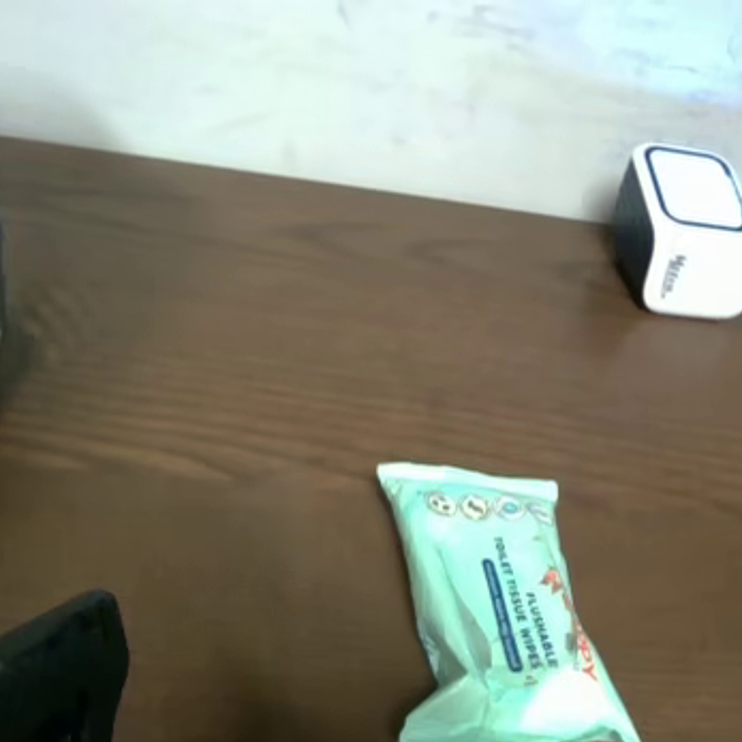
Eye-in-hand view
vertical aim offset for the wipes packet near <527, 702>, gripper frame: down 12.3 centimeters
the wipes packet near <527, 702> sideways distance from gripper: right 2.6 centimeters
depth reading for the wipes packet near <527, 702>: 23.0 centimeters
